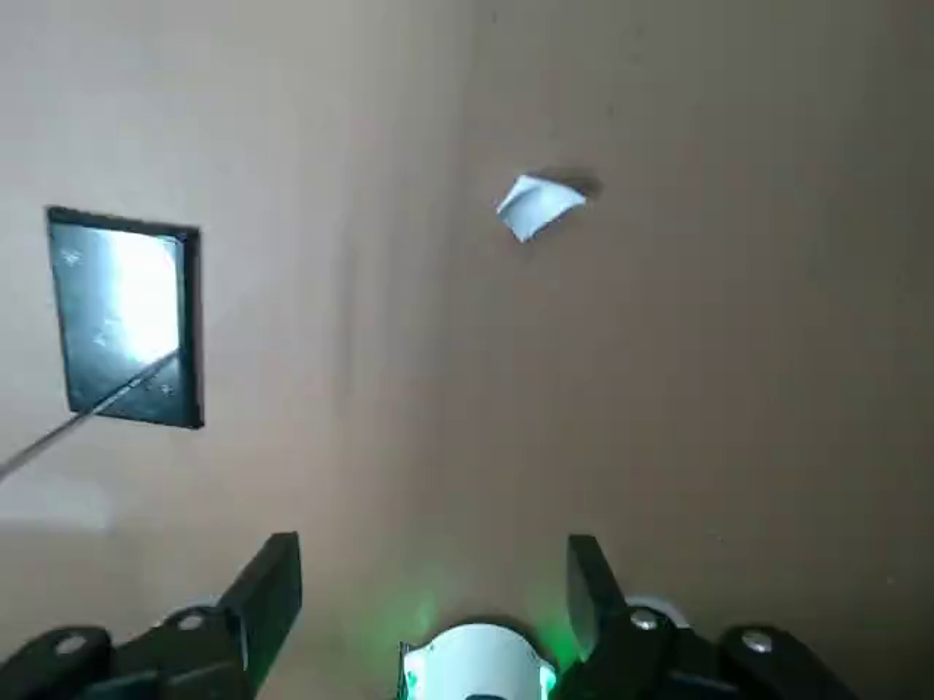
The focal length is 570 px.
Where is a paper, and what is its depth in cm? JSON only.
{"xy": [536, 200], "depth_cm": 49.8}
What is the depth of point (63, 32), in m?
0.455
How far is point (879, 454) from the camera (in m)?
0.595
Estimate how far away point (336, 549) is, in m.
0.641
